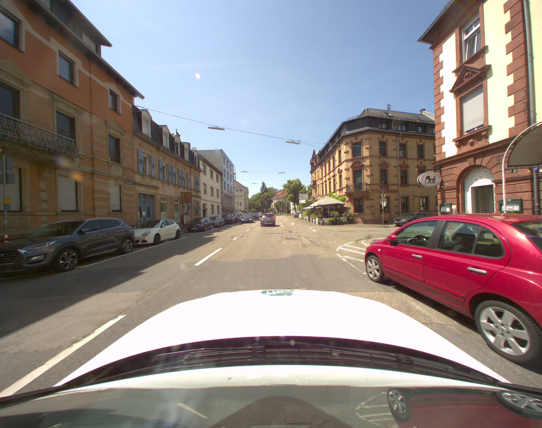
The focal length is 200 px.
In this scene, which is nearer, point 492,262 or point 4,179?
point 492,262

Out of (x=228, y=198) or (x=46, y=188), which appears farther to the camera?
(x=228, y=198)

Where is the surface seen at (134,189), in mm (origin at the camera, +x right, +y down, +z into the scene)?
(-10663, -1721, 15428)

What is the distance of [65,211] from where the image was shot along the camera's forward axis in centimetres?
1051

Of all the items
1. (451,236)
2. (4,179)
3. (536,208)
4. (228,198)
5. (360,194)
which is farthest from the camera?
(228,198)

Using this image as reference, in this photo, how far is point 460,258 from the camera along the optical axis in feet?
8.62

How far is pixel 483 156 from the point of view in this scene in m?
8.81

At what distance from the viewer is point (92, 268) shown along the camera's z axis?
6.48 meters

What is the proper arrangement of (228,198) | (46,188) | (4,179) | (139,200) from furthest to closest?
(228,198), (139,200), (46,188), (4,179)

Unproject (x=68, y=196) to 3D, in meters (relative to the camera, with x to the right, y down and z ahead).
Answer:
(-10.85, -0.86, 10.67)

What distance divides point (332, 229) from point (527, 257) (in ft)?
55.7

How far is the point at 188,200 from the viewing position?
23.6 meters

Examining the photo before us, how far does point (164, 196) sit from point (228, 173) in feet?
95.4

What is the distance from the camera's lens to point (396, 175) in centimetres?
2525

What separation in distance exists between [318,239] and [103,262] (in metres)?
9.95

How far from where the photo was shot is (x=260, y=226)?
2373 cm

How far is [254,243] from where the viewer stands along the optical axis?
1041 cm

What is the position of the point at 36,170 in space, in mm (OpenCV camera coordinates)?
(-10685, -1879, 9112)

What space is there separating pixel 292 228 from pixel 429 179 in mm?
11613

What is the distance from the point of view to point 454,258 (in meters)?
2.69

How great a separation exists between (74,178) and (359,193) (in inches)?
999

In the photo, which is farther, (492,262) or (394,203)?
(394,203)

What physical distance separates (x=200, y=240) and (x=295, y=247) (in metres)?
6.52
